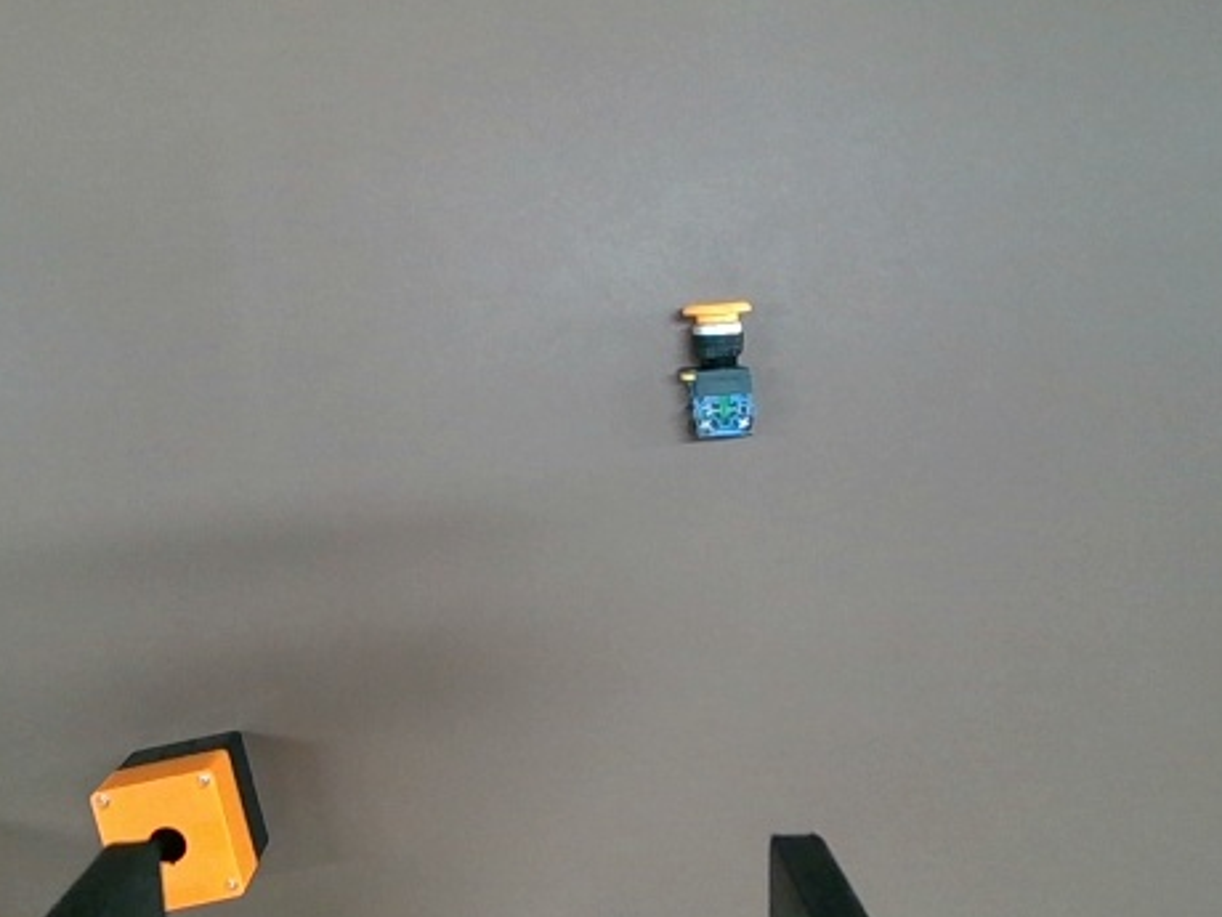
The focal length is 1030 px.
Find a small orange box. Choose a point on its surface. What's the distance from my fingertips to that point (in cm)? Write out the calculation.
Where the fingertips would meet: pixel (466, 857), depth ≈ 16.4 cm
Small orange box: pixel (184, 790), depth ≈ 58.1 cm
Forward = object depth - fingertip depth = 58.1 - 16.4 = 41.7 cm
Right of the fingertips ≈ -18.8 cm
Down from the fingertips ≈ 11.5 cm
Total distance = √(forward² + right² + down²) = √(41.7² + (-18.8)² + 11.5²) = 47.2 cm
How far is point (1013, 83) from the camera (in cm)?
59.5
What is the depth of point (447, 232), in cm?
60.2
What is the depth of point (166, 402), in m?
0.613
